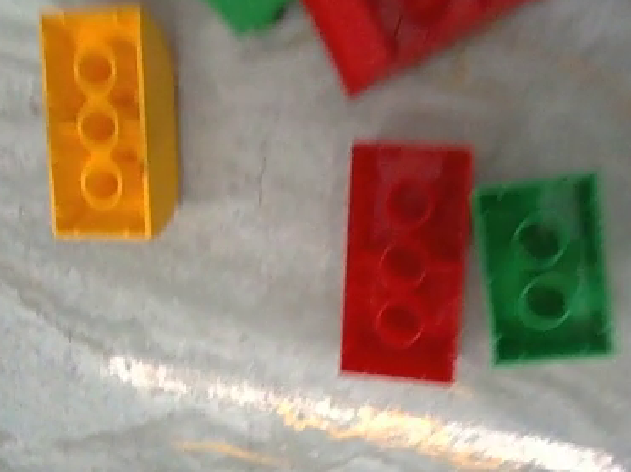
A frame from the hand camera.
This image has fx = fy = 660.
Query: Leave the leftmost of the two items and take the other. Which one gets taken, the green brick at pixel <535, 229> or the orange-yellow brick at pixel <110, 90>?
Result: the green brick
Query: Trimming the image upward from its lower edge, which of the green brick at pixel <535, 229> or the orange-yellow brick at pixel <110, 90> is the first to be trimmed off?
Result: the green brick
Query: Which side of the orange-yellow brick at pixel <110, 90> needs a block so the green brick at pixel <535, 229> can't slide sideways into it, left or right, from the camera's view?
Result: right
